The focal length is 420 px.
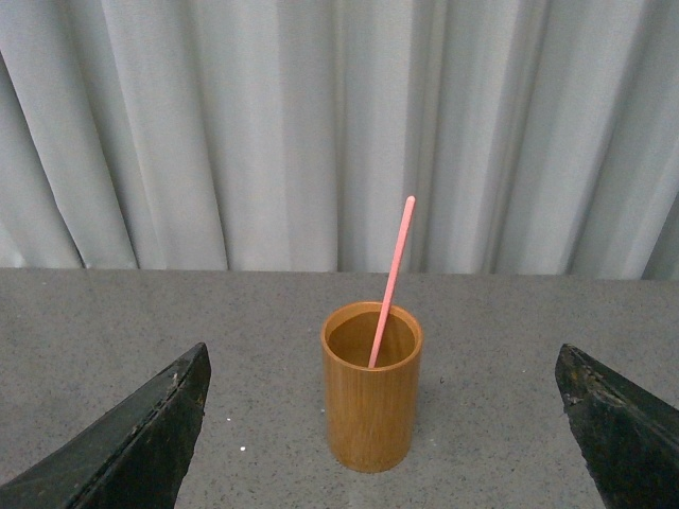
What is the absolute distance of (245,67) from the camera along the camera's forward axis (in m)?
0.51

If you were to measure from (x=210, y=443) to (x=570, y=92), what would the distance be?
23.32 inches

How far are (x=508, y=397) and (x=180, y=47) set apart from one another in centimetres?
54.4

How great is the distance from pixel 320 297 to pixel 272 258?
0.364ft

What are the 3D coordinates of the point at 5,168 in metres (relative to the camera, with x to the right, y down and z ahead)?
(-0.460, -0.126, 0.576)

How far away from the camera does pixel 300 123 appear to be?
0.53 meters

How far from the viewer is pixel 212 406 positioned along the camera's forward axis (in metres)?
0.43

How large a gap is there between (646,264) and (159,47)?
0.75 meters

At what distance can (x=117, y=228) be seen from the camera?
632mm

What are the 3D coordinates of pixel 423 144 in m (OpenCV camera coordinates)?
(0.117, -0.160, 0.588)

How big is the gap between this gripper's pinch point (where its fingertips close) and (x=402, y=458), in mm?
326

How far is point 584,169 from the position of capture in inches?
22.46

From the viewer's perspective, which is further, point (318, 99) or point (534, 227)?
point (534, 227)

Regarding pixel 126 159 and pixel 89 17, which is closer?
pixel 89 17

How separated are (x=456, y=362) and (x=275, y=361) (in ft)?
0.69

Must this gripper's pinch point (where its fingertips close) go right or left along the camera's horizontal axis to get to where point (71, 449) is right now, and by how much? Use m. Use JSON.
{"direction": "left", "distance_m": 0.050}

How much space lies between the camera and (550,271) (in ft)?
2.16

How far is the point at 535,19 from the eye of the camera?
1.661 feet

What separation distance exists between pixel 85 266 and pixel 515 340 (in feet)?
2.11

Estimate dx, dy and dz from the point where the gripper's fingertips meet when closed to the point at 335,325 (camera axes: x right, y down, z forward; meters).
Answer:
(-0.011, 0.032, 0.252)

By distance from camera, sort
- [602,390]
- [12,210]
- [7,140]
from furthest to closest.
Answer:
[12,210] > [7,140] > [602,390]

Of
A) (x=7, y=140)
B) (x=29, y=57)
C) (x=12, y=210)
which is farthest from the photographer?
(x=12, y=210)

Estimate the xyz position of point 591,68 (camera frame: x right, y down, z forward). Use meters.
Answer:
(0.310, -0.236, 0.516)

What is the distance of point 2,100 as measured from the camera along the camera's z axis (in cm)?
53.0

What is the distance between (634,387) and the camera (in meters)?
0.08

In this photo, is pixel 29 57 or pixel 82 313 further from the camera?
pixel 82 313

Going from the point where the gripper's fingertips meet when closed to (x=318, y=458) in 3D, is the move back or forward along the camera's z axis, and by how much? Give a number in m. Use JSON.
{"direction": "forward", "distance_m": 0.284}
